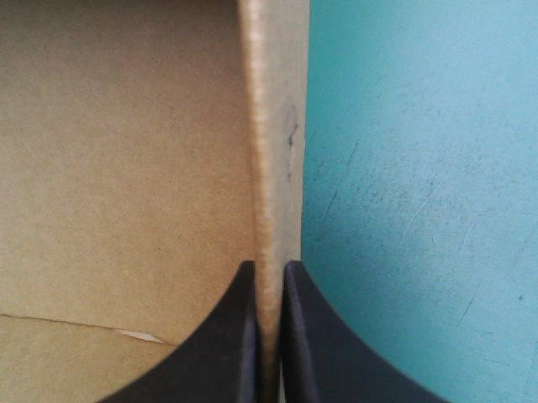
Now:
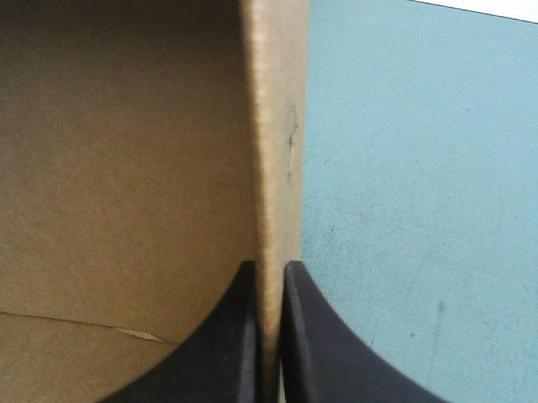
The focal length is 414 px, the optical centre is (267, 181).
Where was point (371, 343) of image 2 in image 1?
[470, 303]
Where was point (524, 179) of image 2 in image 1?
out of view
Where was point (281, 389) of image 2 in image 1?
moved
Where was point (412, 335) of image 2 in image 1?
[520, 298]
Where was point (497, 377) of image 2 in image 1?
out of view
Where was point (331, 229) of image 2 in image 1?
[430, 183]
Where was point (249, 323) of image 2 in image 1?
on the gripper
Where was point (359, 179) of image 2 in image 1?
[466, 128]
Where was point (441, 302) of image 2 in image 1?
out of view
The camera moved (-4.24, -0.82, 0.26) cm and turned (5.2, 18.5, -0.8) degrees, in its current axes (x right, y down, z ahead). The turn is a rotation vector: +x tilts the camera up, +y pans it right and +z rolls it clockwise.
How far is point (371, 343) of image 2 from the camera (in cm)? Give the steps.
In image 1: (470, 303)
Lens distortion: small
Corrected for the turn = (470, 303) rotated by (-5.2, -18.5, 0.8) degrees = (324, 333)
Shift in x = 324 - 371 = -47 px
Pixels from centre = 324 - 267 = 57 px
Depth = (focal length * move right - pixels from centre * move ahead) / shift = (414 * (-4.24) - 57 * 0.26) / (-47) = (-1755.36 - 14.82) / (-47) = -1770.18 / (-47) = 37.7 cm
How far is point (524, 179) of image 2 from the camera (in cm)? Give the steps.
In image 1: out of view, so can't triangulate
Depth ~ 42.8 cm
